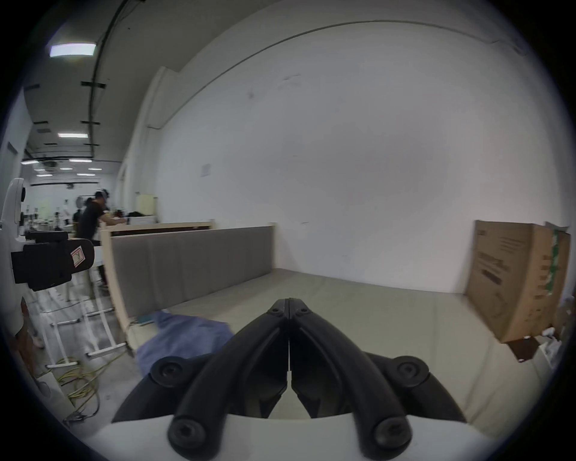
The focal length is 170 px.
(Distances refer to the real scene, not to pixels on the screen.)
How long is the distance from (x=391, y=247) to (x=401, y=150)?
65.4 cm

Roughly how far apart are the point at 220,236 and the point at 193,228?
0.912 metres

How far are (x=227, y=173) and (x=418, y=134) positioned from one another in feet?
5.862

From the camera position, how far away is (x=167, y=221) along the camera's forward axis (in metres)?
2.647

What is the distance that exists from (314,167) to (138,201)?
11.940 ft

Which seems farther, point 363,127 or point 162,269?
point 363,127

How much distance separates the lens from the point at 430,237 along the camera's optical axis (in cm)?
84.4

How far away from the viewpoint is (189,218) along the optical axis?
217.3 centimetres

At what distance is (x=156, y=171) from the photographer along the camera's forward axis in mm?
2970

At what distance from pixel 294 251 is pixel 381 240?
2.194 feet

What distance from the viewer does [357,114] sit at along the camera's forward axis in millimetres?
1011

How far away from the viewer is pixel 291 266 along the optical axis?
137.6 cm

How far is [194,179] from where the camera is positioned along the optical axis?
2.070 metres

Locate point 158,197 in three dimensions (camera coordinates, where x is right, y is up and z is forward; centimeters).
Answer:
(-276.7, 71.4, 291.5)

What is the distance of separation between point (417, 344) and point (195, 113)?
3542mm

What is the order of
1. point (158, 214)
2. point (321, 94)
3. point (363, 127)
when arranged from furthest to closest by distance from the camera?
point (158, 214) → point (321, 94) → point (363, 127)

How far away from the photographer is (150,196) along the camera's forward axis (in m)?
2.907

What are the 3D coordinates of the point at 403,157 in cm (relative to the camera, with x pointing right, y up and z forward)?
(76.5, 48.7, 89.6)

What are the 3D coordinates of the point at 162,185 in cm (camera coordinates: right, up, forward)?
(-251.7, 90.8, 275.6)

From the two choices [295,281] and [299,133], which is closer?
[295,281]

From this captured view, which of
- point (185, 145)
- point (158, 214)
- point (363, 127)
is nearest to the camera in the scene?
point (363, 127)

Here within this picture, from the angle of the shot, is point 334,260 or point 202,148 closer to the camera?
point 334,260

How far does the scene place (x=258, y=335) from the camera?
0.069 metres
